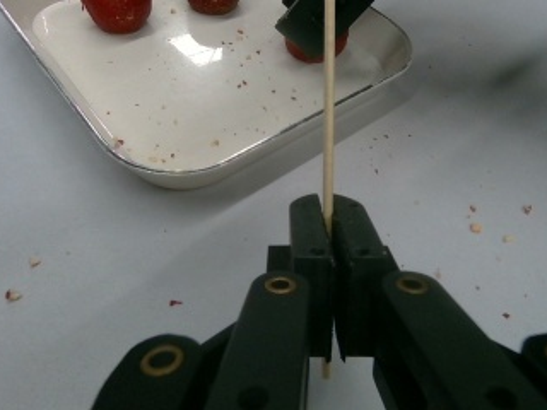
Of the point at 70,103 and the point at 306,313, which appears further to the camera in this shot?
the point at 70,103

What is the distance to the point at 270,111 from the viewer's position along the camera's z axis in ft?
0.53

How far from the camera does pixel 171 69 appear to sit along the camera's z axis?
0.17 m

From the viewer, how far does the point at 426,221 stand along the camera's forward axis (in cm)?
14.2

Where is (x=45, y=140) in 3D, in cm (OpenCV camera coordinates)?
(-8.6, -2.4, 14.2)

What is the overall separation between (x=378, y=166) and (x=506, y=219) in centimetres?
5.6

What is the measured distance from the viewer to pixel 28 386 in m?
0.10

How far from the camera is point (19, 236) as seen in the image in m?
0.12

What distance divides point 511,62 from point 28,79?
9.89 inches

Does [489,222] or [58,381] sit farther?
[489,222]

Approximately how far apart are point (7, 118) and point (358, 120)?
0.14 metres

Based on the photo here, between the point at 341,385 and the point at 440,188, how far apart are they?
0.09m

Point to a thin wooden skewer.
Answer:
(329,103)

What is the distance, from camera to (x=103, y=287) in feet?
0.38

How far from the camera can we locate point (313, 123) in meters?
0.15

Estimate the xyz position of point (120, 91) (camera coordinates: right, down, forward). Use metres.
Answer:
(-0.064, -0.048, 0.158)

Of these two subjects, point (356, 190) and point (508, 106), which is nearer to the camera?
point (356, 190)

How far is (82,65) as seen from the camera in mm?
164
